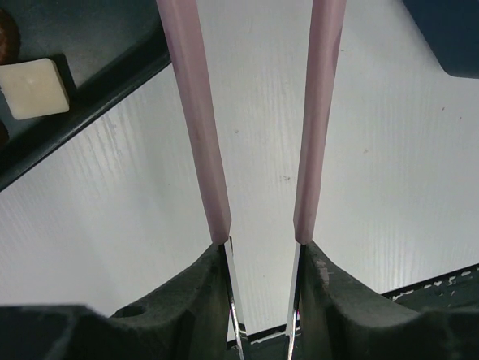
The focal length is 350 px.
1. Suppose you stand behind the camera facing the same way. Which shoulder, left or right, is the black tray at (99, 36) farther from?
right
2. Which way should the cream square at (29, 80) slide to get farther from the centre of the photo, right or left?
left
